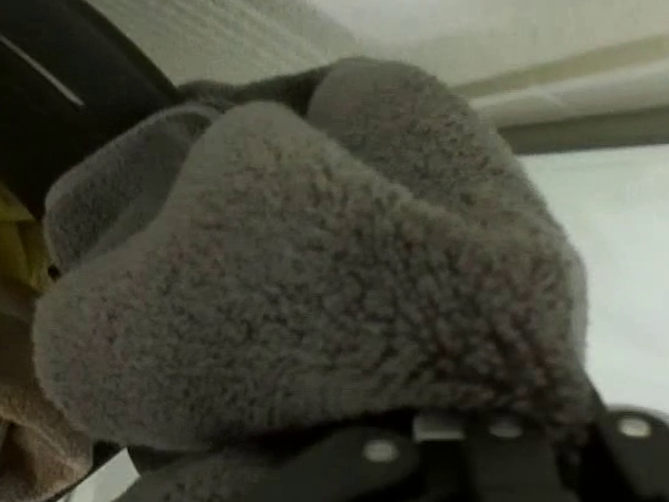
Depth-wise, which is further back, the spot at pixel 15,333 or the spot at pixel 440,265? -> The spot at pixel 15,333, I'd say.
please estimate depth for the spot at pixel 38,31 -> The depth is 0.439 m.
camera distance: the spot at pixel 364,255 less than the spot at pixel 400,26? Reply YES or NO. -> YES
Measure how far the spot at pixel 38,31 and the spot at pixel 400,26 are from each other. -> That's roughly 0.180 m.
In this picture, how far from the camera is the spot at pixel 523,367? -> It's roughly 0.125 m from the lens.
